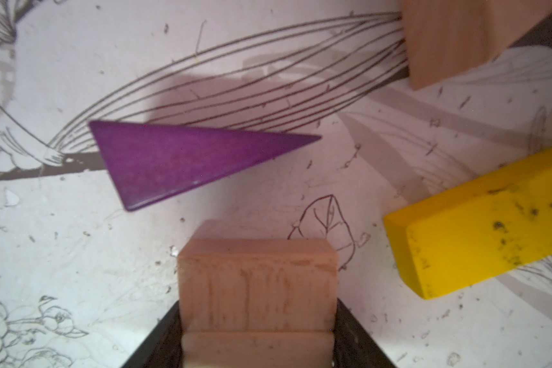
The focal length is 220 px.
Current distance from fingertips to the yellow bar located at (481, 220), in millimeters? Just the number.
90
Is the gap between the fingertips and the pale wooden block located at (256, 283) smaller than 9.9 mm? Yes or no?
no
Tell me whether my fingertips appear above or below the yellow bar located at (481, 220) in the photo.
below
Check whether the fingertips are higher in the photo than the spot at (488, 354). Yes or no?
yes
